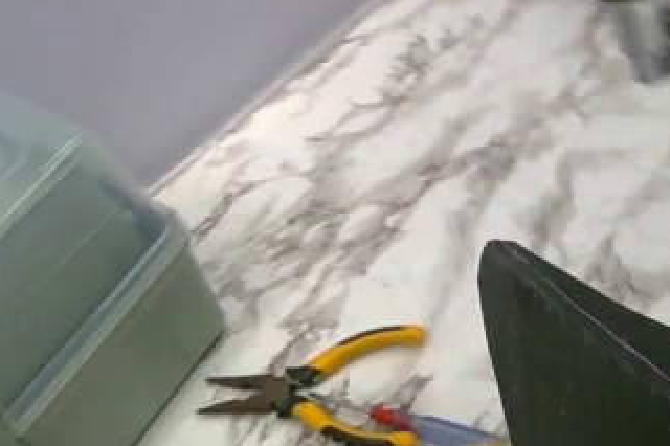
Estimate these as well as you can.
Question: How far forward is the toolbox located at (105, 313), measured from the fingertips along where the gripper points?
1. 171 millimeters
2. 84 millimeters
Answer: 1

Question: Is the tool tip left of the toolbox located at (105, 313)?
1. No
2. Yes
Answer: 1

